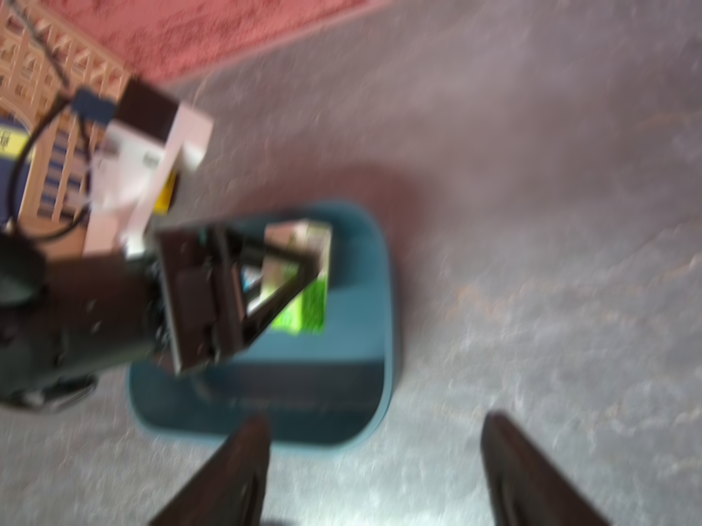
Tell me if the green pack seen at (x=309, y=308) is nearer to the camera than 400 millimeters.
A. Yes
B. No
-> A
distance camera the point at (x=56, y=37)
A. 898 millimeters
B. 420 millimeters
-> B
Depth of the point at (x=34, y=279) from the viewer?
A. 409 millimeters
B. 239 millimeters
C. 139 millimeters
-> C
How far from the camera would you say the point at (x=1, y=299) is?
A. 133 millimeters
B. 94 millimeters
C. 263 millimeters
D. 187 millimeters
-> A
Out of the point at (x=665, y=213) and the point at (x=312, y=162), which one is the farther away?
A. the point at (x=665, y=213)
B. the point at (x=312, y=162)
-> B
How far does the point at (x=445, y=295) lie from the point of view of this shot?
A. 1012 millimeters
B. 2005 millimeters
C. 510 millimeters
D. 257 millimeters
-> D
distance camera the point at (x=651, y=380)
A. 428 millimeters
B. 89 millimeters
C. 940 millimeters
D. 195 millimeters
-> D
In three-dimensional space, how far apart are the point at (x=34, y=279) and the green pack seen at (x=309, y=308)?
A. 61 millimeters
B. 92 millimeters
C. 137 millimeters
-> C
